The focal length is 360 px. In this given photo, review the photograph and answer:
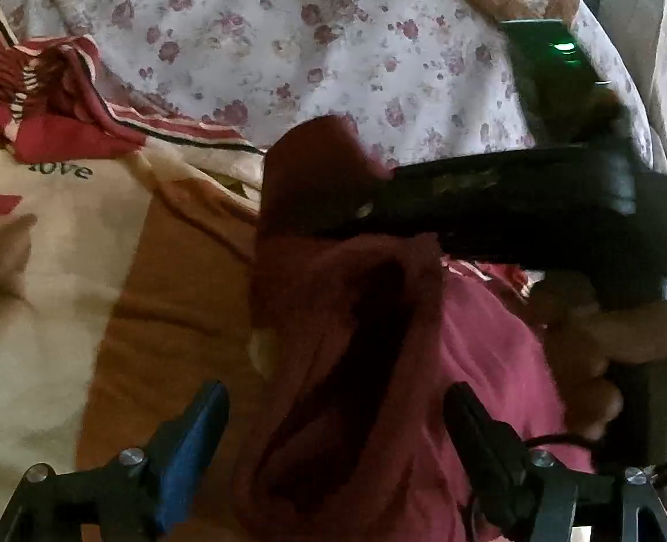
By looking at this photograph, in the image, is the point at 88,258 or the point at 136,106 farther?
the point at 136,106

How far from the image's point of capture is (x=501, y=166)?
9.3cm

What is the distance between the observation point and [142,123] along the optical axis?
0.858 ft

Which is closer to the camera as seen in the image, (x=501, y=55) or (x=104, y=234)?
(x=104, y=234)

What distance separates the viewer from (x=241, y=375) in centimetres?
16.0

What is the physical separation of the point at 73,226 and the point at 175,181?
9.9 cm

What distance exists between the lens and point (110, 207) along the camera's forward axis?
7.60 inches

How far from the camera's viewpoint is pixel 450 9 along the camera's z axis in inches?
13.11

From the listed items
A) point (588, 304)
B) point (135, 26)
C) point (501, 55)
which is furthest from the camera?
point (501, 55)

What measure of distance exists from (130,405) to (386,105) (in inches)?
14.02

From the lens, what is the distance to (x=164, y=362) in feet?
0.467

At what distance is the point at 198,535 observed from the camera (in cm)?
9.6

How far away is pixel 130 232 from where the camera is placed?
0.189 meters

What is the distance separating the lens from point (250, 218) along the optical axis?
26.9 cm

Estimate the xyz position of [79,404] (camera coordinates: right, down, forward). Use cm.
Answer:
(-10.0, 5.0, 10.6)

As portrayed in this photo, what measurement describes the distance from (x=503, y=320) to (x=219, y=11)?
409 millimetres

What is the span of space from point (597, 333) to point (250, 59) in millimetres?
340

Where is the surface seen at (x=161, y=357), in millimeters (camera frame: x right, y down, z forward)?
(-77, 37, 143)

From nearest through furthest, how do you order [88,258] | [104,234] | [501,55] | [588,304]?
[588,304] → [88,258] → [104,234] → [501,55]

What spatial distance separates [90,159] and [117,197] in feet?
0.192

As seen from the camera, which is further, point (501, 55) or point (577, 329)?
point (501, 55)

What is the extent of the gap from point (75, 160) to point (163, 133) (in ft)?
0.279

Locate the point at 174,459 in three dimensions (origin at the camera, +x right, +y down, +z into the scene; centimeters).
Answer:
(-3.9, 4.5, 7.2)
